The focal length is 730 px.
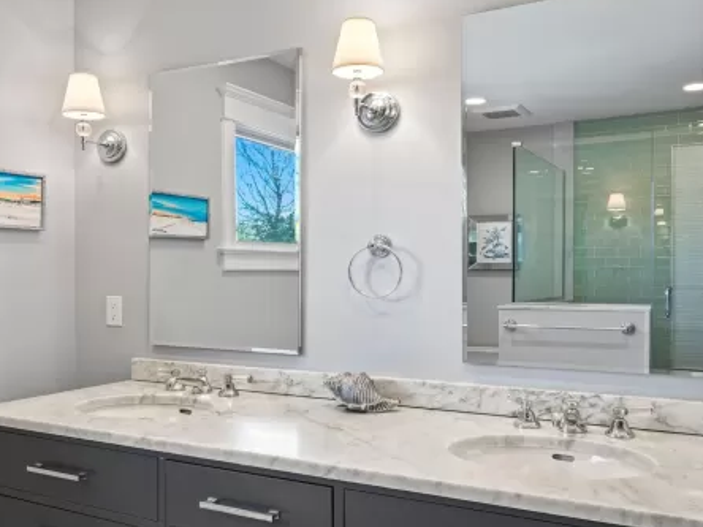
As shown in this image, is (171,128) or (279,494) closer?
(279,494)

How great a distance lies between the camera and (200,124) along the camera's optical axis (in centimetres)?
248

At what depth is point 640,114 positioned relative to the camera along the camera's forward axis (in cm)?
180

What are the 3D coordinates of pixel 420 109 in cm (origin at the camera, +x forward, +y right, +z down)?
(210, 20, -44)

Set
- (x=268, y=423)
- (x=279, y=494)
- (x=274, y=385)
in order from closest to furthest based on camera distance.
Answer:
1. (x=279, y=494)
2. (x=268, y=423)
3. (x=274, y=385)

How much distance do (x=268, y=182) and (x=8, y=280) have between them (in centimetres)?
99

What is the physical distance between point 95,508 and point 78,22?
186cm

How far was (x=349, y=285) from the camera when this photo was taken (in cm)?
221

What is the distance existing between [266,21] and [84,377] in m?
1.47

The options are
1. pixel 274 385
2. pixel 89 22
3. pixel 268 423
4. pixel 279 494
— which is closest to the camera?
pixel 279 494

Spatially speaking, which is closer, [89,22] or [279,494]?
[279,494]

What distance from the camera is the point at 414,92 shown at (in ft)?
6.91

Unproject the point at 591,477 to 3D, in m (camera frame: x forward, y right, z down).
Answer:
(1.55, 0.51, 0.45)

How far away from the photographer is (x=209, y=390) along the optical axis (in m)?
2.36

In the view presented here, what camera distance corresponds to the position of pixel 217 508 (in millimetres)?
1597

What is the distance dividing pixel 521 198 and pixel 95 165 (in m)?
1.62

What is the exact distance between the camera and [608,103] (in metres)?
1.85

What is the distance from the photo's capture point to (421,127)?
2.09 meters

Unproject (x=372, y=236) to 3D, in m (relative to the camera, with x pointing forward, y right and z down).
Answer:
(2.16, 0.06, -0.08)

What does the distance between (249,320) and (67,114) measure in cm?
97

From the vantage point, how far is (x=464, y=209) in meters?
2.01

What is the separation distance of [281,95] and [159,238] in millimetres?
689
